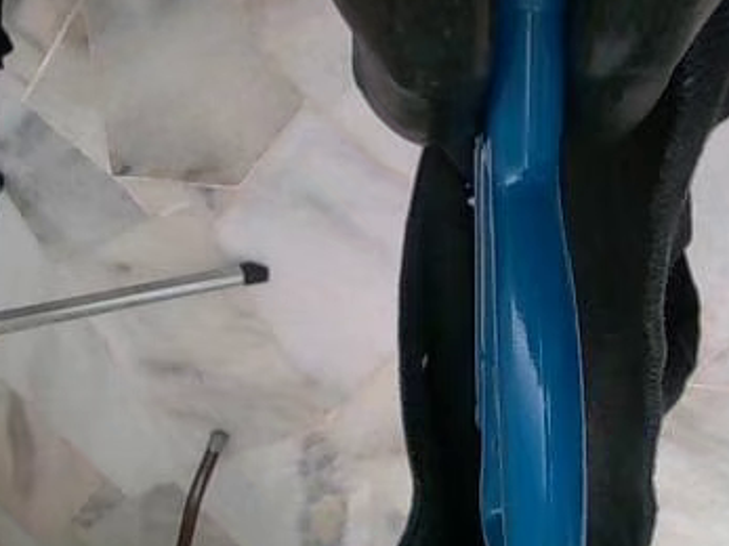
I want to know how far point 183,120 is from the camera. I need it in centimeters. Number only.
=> 104.3
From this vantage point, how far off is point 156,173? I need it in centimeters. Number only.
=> 110.0
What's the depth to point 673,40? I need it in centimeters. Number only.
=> 6.7
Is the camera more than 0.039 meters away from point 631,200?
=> yes
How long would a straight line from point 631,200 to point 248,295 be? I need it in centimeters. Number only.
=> 103.9
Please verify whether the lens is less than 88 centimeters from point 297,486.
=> no
